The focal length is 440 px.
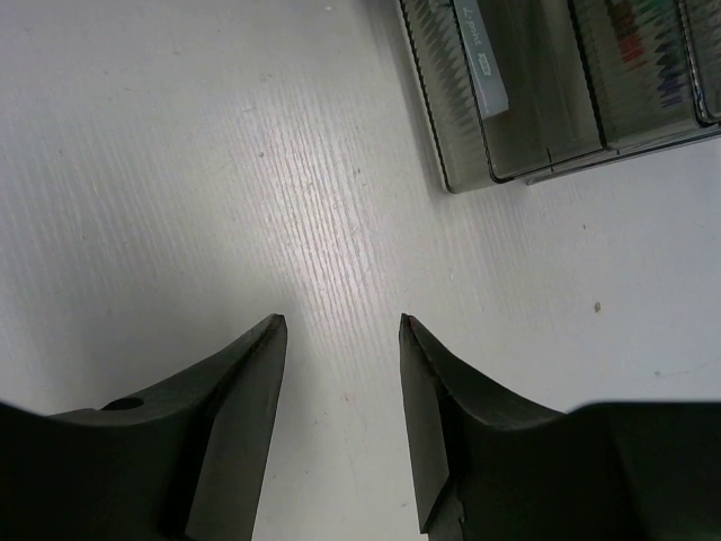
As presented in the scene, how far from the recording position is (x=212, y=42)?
22.6 cm

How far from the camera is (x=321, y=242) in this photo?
245 millimetres

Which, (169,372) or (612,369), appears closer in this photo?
(169,372)

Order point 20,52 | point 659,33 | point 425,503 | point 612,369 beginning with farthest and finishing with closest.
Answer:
point 612,369 > point 20,52 > point 659,33 > point 425,503

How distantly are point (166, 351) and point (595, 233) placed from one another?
0.275 metres

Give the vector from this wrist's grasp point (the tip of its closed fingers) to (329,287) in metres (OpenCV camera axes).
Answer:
(-0.011, -0.011, 0.098)

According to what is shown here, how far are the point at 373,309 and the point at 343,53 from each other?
145mm

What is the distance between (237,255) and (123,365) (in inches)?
3.11

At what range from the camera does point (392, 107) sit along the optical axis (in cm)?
25.3

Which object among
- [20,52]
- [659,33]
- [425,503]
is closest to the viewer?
[425,503]

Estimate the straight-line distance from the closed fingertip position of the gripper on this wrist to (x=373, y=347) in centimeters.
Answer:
10.9

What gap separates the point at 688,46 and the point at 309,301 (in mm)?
198

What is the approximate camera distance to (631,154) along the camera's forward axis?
206 millimetres

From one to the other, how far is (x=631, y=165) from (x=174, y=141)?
0.292 metres

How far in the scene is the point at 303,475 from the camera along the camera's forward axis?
24.7 centimetres

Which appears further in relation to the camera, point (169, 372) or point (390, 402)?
point (390, 402)

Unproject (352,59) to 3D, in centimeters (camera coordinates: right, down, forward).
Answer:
(-0.5, -12.2, 24.6)

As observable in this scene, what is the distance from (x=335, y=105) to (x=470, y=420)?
0.216 m

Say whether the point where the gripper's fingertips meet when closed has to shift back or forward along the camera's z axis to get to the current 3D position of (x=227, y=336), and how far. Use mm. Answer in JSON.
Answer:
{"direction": "forward", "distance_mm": 84}

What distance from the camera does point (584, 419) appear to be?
0.121 ft

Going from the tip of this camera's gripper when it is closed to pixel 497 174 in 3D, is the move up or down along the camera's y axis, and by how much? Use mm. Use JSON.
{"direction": "up", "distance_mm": 67}

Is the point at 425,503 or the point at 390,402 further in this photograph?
the point at 390,402

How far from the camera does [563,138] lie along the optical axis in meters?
0.228

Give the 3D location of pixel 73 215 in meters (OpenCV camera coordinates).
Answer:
(-0.140, -0.030, 0.212)

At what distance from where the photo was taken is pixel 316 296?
24.5 centimetres

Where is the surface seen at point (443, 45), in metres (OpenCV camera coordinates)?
(0.041, -0.116, 0.219)

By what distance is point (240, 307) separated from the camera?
0.235 meters
